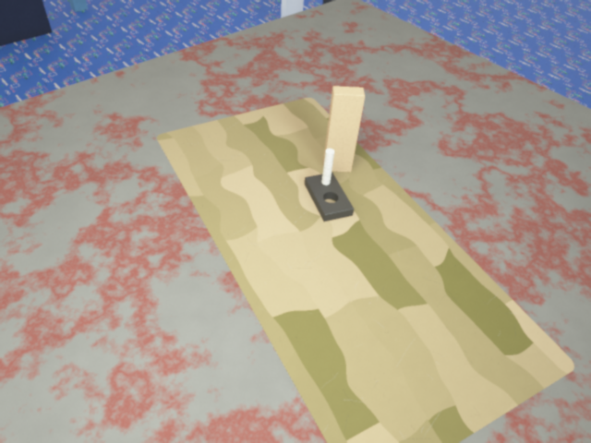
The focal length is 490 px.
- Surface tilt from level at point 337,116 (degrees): 90
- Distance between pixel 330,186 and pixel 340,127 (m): 0.085
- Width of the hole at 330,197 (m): 0.022
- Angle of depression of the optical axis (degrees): 46
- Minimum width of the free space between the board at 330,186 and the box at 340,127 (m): 0.017
